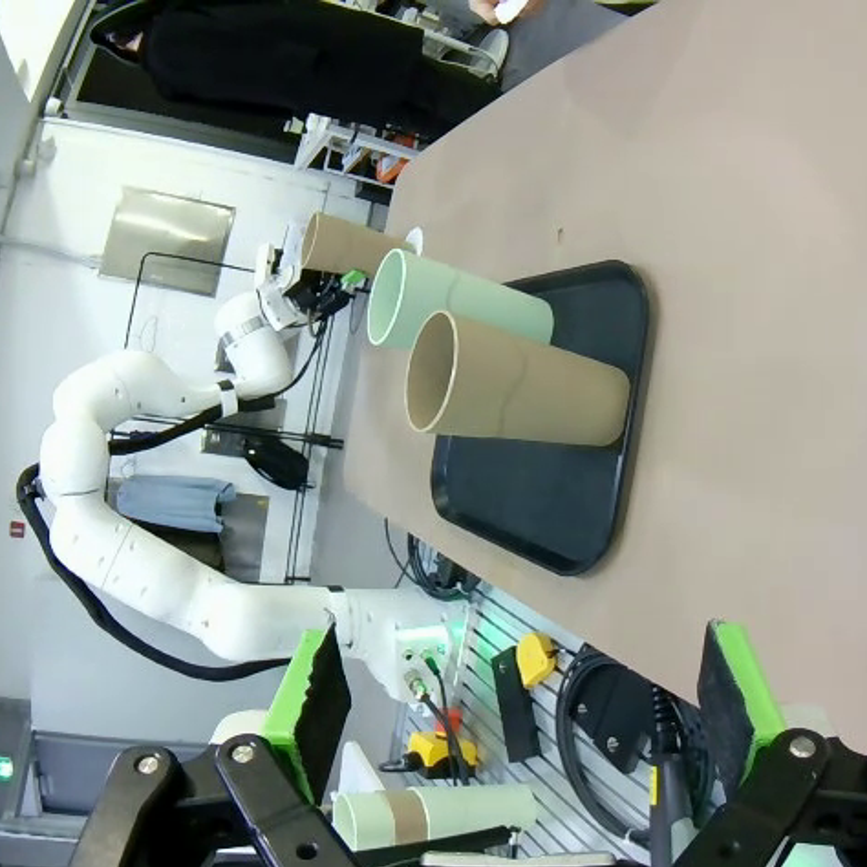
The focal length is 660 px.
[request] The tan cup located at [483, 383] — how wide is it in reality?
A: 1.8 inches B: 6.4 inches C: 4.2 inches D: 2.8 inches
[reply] D
